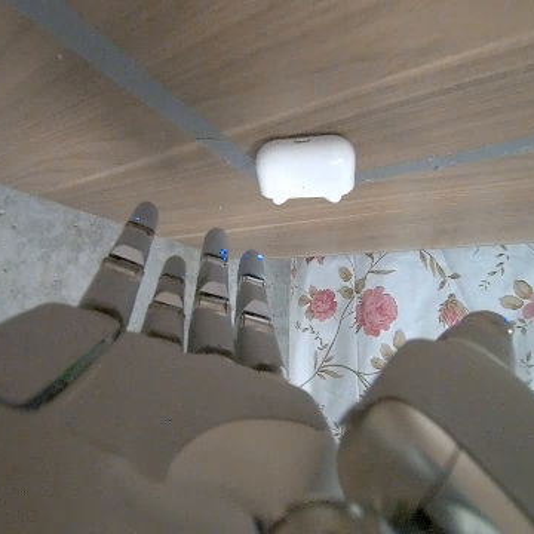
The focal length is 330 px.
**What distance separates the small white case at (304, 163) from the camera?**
Roughly 19 cm from the viewpoint.

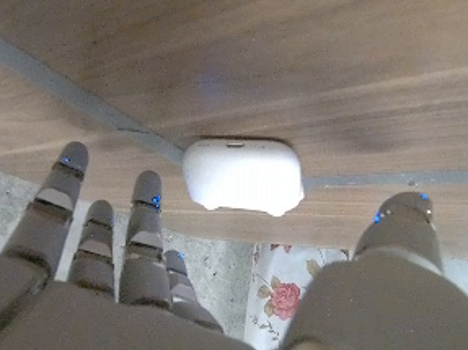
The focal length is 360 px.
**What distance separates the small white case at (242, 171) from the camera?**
Roughly 17 cm from the viewpoint.

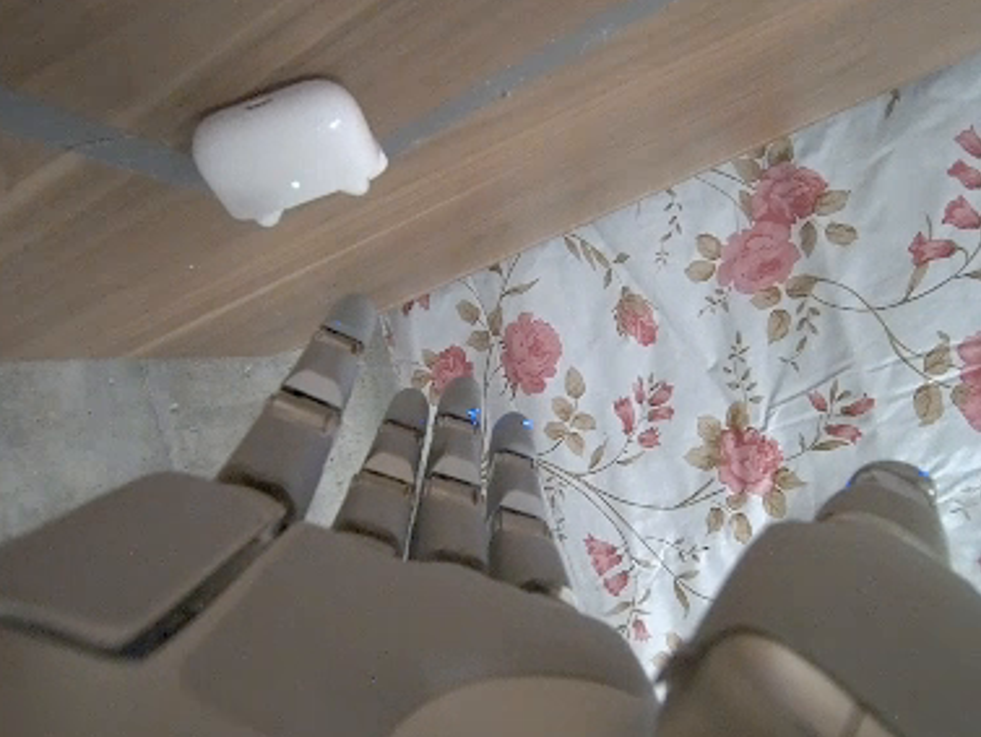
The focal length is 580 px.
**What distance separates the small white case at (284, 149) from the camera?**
Roughly 19 cm from the viewpoint.

